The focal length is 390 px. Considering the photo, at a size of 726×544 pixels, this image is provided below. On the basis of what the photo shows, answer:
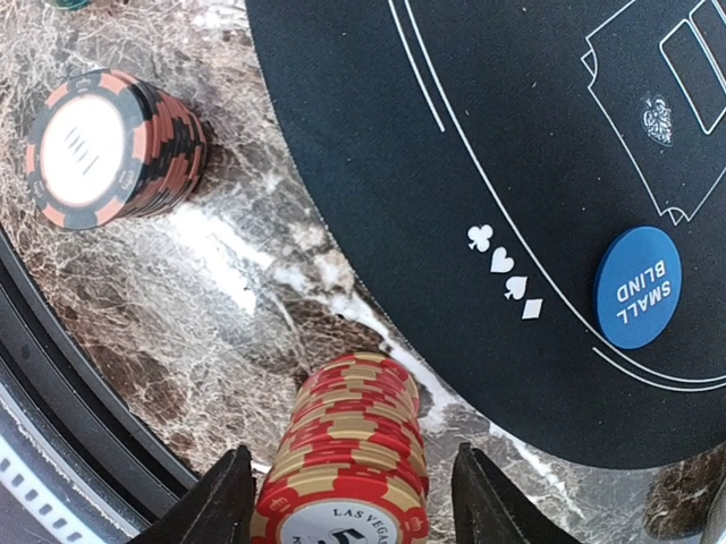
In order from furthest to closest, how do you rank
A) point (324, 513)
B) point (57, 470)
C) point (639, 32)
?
point (57, 470) → point (639, 32) → point (324, 513)

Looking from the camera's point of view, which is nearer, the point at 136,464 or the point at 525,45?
the point at 525,45

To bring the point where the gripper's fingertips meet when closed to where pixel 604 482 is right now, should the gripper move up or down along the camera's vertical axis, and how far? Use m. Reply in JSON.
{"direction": "down", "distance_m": 0.053}

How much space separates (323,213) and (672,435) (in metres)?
0.205

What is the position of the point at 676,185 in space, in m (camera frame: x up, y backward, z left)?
(0.036, -0.118, -0.132)

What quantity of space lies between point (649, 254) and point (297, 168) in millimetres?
132

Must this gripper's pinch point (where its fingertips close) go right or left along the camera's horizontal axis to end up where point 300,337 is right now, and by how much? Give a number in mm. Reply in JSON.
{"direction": "left", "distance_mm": 18}

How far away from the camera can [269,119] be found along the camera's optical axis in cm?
11.1

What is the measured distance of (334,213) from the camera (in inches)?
4.56

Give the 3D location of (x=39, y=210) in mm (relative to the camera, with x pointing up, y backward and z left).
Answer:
(24, -112, 118)

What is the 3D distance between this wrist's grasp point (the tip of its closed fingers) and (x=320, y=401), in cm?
2.1

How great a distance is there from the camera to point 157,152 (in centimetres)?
8.1

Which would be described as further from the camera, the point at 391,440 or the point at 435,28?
the point at 435,28

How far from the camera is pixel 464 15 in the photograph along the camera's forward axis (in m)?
0.104

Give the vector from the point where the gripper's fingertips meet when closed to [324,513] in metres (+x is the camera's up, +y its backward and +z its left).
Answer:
(0.005, 0.028, 0.006)

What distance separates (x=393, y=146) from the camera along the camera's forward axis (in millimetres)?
112

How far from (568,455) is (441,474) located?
2.30 inches

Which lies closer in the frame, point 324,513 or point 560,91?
point 324,513

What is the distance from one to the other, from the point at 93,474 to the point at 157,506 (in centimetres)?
3.3

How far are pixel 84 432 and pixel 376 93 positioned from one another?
174 millimetres

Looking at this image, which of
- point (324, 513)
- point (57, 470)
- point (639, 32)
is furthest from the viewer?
point (57, 470)

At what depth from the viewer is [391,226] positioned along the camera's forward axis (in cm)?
11.7

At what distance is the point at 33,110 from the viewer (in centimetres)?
10.5

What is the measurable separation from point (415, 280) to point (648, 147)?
0.352 ft

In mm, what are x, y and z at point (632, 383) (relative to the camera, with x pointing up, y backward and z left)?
(-48, -134, -121)

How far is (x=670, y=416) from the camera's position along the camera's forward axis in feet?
0.458

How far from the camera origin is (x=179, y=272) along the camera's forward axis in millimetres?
119
